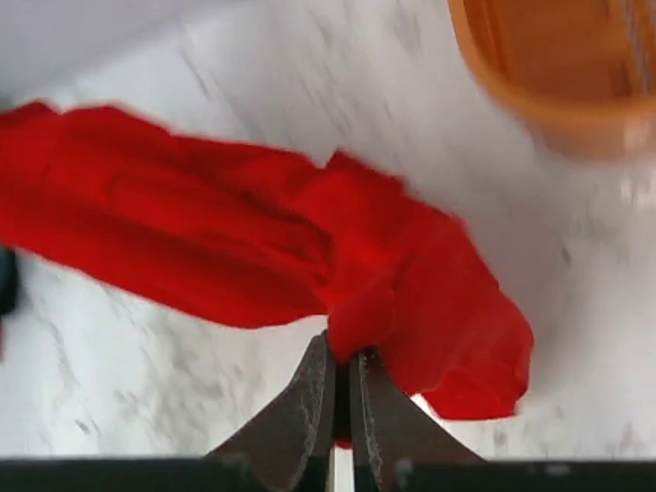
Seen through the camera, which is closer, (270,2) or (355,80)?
(355,80)

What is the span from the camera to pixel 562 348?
16.79 inches

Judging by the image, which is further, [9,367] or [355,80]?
[9,367]

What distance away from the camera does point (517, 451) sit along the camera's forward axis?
43.4 cm

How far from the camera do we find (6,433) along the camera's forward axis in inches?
27.62

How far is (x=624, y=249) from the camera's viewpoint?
414 millimetres

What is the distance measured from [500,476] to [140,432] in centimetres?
63.4

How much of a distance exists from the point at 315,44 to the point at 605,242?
1.013 ft

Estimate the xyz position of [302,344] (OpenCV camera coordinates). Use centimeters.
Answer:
(-2.3, 8.8, 52.9)

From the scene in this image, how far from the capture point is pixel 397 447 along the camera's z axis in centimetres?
7.9

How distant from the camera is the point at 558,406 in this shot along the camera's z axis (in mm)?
424

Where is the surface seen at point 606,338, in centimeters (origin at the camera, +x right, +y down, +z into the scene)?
(20.0, 6.6, 41.4)

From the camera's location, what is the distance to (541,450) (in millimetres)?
426

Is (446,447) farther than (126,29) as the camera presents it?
No

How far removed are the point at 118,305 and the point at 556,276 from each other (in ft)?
1.453

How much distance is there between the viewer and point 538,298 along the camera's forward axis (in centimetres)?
43.8

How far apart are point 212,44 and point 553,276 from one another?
1.320ft

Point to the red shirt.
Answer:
(218,229)
